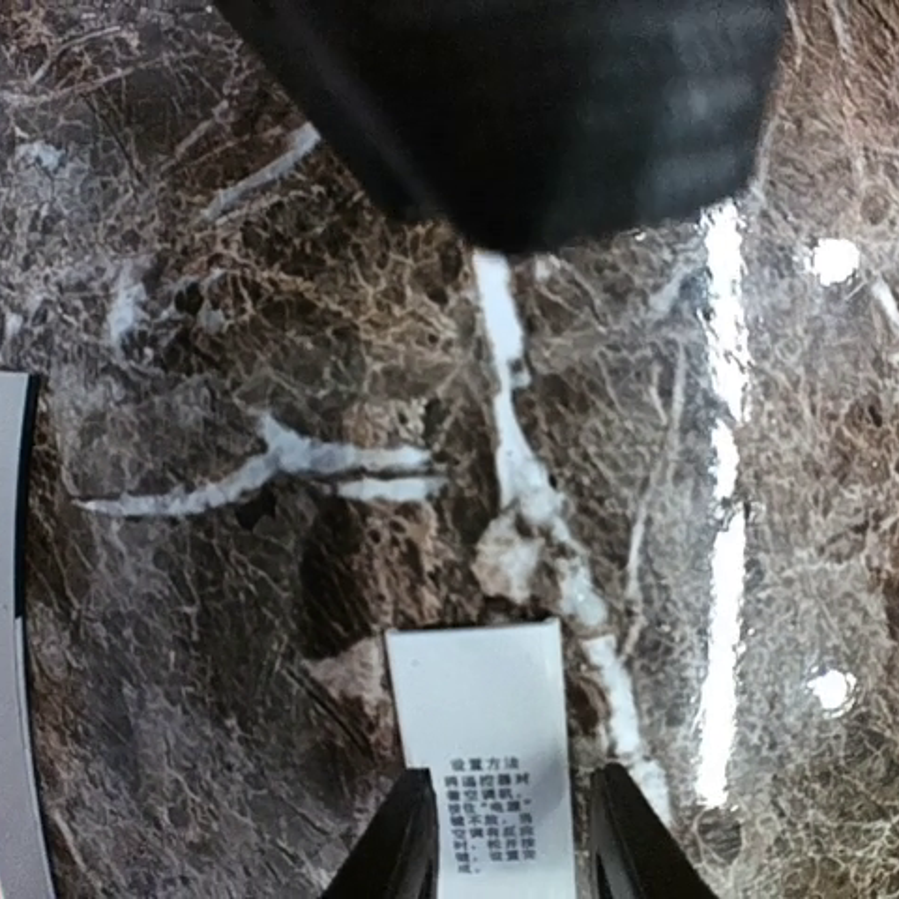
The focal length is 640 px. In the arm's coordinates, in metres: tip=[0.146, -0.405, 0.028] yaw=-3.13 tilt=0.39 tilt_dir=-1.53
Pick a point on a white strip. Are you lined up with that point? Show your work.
White strip: at (529, 497)
Spot straight below the gripper: (514, 757)
Error right in the picture ≈ 0.003 m
Error up in the picture ≈ 0.046 m
Picture right, in the arm's axes = (cos(yaw), sin(yaw)) = (cos(-3.13), sin(-3.13)) = (-1.000, -0.012)
Picture up, in the arm's axes = (-sin(yaw), cos(yaw)) = (0.012, -1.000)
Move = error right × picture right + error up × picture up = 0.003 × (-1.000, -0.012) + 0.046 × (0.012, -1.000) = (-0.002, -0.046) m
Goal = tip + move = (0.146, -0.405) + (-0.002, -0.046) = (0.144, -0.451) m
Length of the move = √((-0.002)² + (-0.046)²) = 0.046 m
Lined up (within 0.02 m)? 0.046 ≥ 0.02, so no
